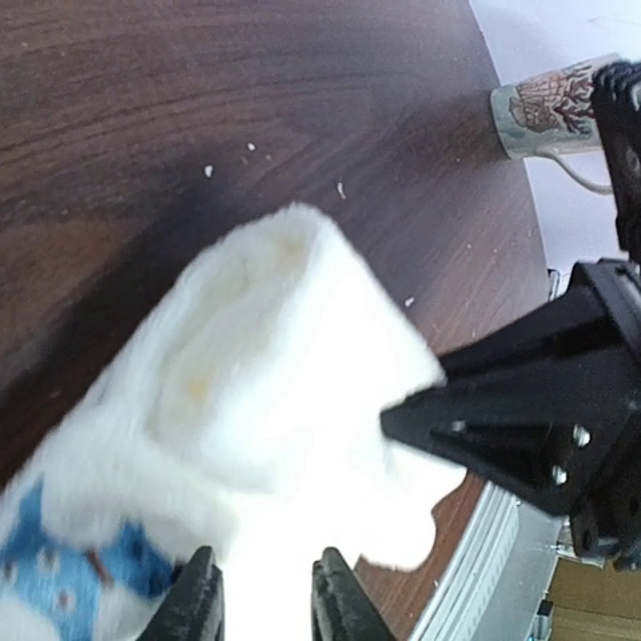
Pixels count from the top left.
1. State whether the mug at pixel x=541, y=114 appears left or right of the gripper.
Looks like right.
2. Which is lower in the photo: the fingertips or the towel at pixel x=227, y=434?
In the photo, the fingertips appear lower than the towel at pixel x=227, y=434.
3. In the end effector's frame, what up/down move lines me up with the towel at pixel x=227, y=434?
Move the gripper 2.6 centimetres up.
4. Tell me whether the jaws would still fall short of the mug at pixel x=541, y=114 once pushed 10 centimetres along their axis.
Yes.
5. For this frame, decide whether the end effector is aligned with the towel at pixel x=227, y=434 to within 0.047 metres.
Yes.
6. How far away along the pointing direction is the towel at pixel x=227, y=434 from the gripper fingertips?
1.7 centimetres along the approach axis.
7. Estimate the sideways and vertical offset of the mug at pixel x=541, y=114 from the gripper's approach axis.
Go 24.5 centimetres right and 13.5 centimetres up.
